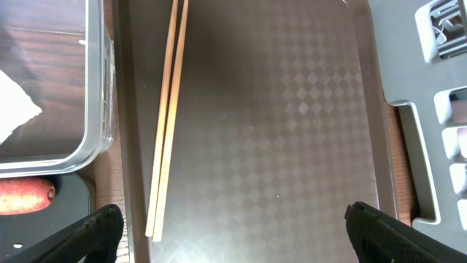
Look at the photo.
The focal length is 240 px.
How far ahead of the fingertips, along the approach axis, is the white tissue? 0.109m
To center the gripper on the white tissue, go left or right? left
